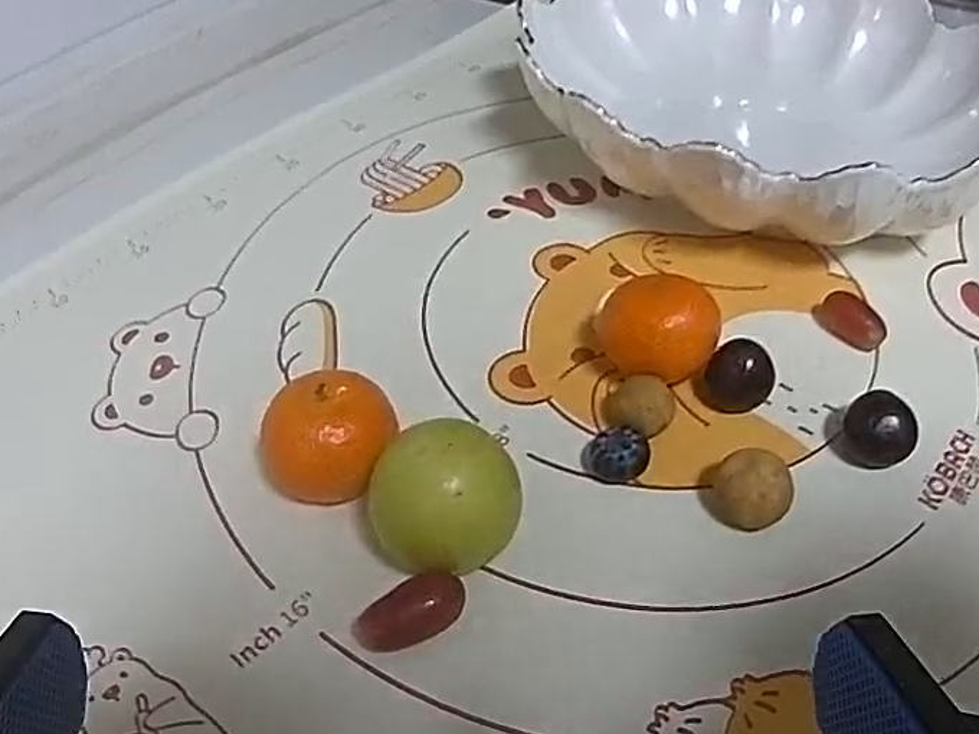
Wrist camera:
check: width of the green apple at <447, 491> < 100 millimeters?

Yes

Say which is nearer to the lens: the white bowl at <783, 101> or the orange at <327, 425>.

The orange

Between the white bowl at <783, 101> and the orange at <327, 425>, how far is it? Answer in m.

About 0.357 meters

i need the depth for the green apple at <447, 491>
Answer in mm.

About 264 millimeters

